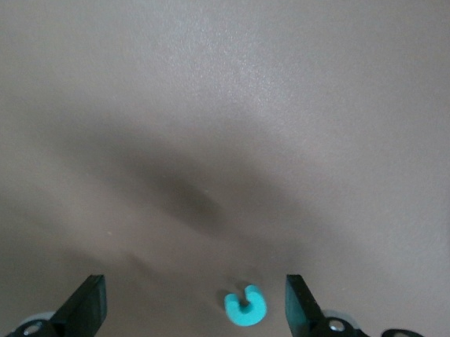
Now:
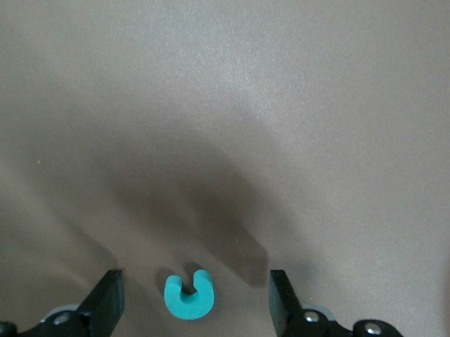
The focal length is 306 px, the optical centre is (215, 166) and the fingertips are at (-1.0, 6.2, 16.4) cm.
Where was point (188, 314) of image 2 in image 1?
[248, 321]
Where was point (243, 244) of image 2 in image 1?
[279, 257]
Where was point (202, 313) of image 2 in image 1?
[259, 319]
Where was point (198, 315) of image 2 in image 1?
[256, 320]
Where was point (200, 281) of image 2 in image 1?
[250, 294]
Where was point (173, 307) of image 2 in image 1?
[235, 318]
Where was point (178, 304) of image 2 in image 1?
[238, 315]
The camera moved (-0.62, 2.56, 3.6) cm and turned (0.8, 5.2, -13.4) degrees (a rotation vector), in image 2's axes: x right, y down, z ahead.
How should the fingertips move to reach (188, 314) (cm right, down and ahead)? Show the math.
Same point in image 1: (248, 321)
Lens distortion: small
With the camera's turn undone = (248, 321) rotated by (-0.8, -5.2, 13.4) degrees = (183, 327)
Parallax in y = 327 - 314 = 13 px
Pixels from centre = 327 - 166 = 161 px
Depth = (focal length * move down - pixels from centre * move ahead) / parallax = (306 * 2.56 - 161 * 3.6) / 13 = (783.36 - 579.6) / 13 = 203.76 / 13 = 15.7 cm
Right of the camera ≈ -1.4 cm
Down from the camera ≈ 7.7 cm
Offset = (right, down, depth) - fingertips = (-1.4, 7.7, 15.7) - (-1.0, 6.2, 16.4) = (-0.4, 1.5, -0.7) cm
Is that point where the fingertips would close? maybe
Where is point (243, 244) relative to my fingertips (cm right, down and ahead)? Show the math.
Same point in image 1: (279, 257)
Lens distortion: small
With the camera's turn undone = (279, 257) rotated by (-0.8, -5.2, 13.4) degrees = (228, 270)
Parallax in y = 270 - 244 = 26 px
Pixels from centre = 270 - 166 = 104 px
Depth = (focal length * move down - pixels from centre * move ahead) / parallax = (306 * 2.56 - 104 * 3.6) / 26 = (783.36 - 374.4) / 26 = 408.96 / 26 = 15.7 cm
Right of the camera = (x - centre x) * depth / focal length = (243 - 215) * 15.7 / 306 = 1.4 cm
Down from the camera = (y - centre y) * depth / focal length = (244 - 166) * 15.7 / 306 = 4.0 cm
Offset = (right, down, depth) - fingertips = (1.4, 4.0, 15.7) - (-1.0, 6.2, 16.4) = (2.4, -2.2, -0.7) cm
Is that point where the fingertips would close? no
